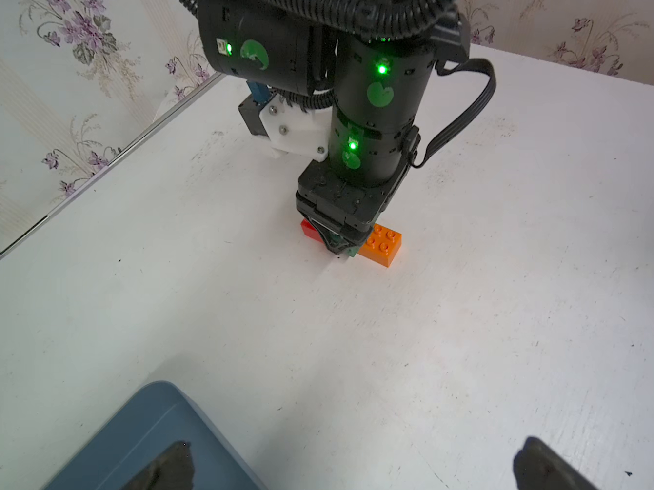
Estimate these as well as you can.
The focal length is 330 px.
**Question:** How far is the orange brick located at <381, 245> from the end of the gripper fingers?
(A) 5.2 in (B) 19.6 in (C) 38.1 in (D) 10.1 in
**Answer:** (D) 10.1 in

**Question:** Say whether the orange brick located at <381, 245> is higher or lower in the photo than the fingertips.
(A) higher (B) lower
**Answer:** (A) higher

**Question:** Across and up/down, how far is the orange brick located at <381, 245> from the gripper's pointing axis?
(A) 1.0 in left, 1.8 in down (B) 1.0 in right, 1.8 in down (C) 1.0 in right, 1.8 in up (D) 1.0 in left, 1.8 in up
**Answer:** (B) 1.0 in right, 1.8 in down

